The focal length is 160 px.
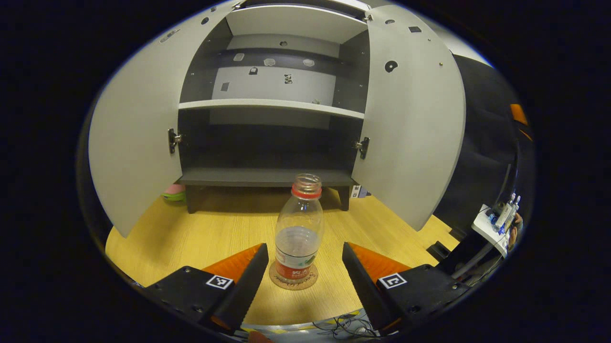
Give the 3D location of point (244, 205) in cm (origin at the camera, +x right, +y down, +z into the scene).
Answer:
(-17.6, 10.3, 41.9)

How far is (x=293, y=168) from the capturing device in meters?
0.422

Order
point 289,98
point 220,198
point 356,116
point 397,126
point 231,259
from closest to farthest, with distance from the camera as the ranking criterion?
point 231,259, point 397,126, point 356,116, point 220,198, point 289,98

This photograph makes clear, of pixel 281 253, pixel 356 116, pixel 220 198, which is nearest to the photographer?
pixel 281 253

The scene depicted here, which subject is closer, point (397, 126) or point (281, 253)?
point (281, 253)

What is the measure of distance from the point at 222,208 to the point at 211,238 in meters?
0.124

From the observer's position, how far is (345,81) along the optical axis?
17.47 inches

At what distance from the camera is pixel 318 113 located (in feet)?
1.865

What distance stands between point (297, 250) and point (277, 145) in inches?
19.70

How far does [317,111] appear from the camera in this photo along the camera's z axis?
0.325 metres

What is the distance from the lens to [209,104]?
0.804ft

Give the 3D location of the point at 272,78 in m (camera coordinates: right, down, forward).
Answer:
(-0.124, -0.424, 0.472)

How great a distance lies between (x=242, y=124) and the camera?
517 mm

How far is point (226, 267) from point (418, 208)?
275 mm

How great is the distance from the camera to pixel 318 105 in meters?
0.309

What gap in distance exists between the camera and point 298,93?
529 millimetres

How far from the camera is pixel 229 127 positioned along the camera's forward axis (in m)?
0.506

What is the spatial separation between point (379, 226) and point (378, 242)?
2.82 inches

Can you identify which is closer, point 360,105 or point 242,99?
point 242,99

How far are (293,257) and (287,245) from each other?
0.024 meters

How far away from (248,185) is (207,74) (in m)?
0.459

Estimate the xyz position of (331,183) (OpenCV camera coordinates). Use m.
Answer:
(0.067, 0.026, 0.370)

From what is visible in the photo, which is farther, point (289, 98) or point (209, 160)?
point (289, 98)
